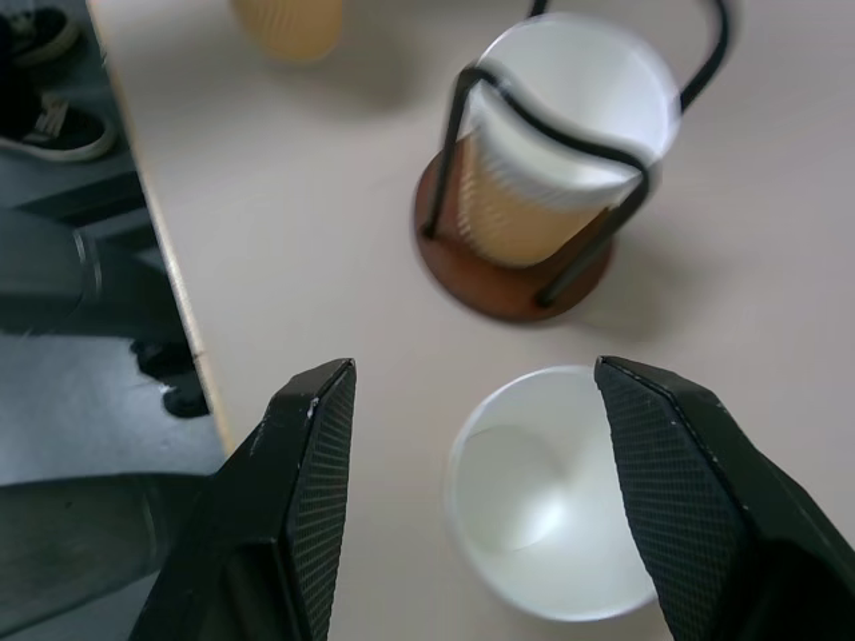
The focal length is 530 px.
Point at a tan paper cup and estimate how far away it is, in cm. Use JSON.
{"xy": [295, 30], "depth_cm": 26.8}
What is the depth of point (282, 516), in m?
0.061
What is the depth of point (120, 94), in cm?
28.1
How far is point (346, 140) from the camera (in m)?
0.283
